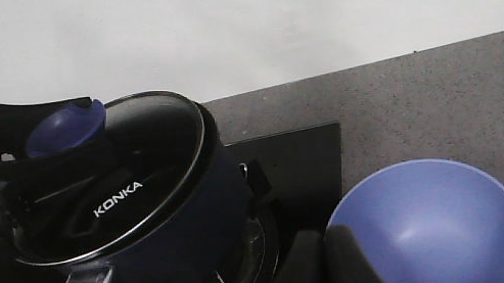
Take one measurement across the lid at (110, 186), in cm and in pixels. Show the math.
Physical span ≈ 16.6 cm
Opposite edges: (36, 263), (194, 102)
Span in pixels = √((194 - 36)² + (263 - 102)²) = 226 px
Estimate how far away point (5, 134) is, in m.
0.371
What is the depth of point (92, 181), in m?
0.376
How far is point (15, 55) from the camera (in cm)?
64.2
